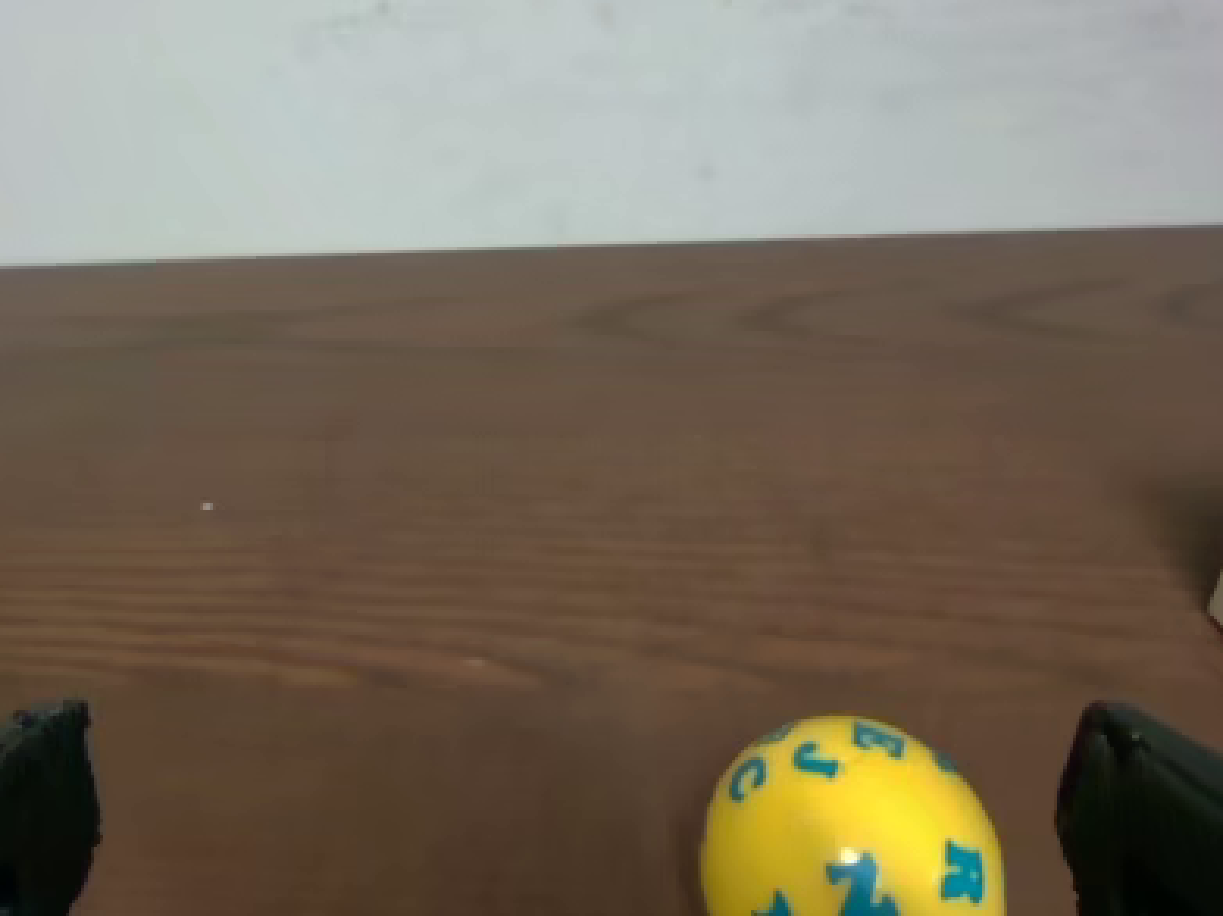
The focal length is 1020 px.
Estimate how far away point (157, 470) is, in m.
0.437
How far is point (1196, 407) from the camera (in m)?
0.428
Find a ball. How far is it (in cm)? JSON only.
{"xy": [852, 851], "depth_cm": 20.0}
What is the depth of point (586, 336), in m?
0.513
